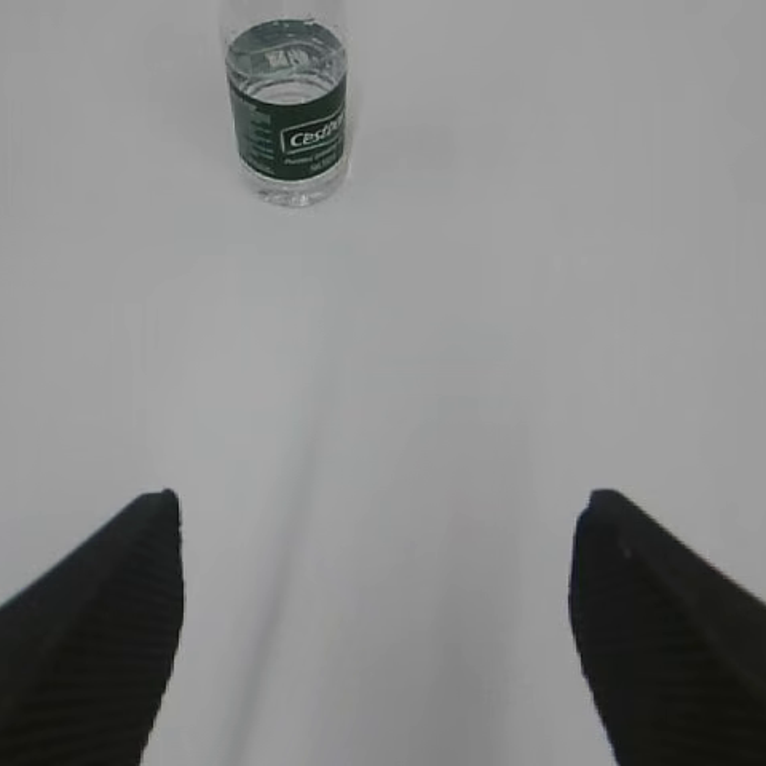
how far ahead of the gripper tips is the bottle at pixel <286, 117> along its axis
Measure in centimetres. 30.2 centimetres
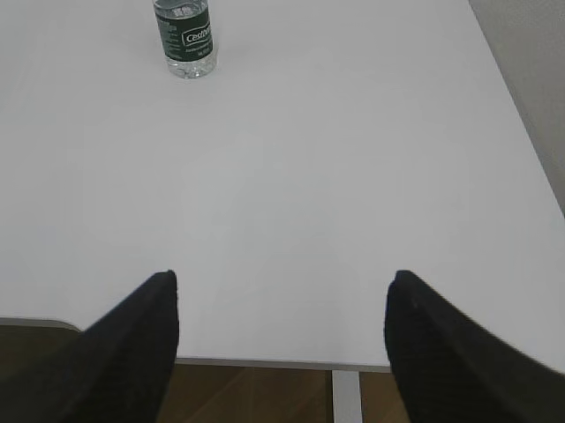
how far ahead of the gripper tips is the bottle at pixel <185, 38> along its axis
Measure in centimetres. 42.3 centimetres
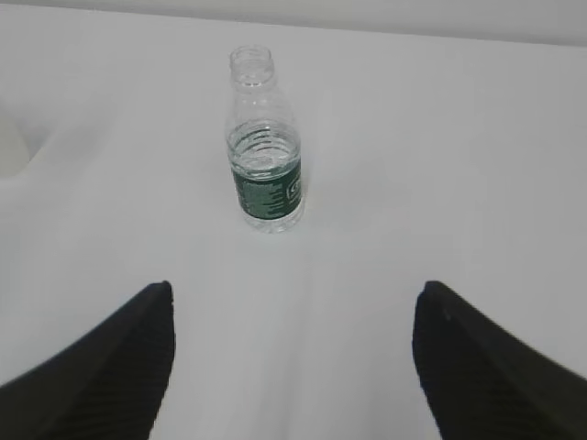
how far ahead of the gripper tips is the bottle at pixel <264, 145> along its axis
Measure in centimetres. 23.4 centimetres
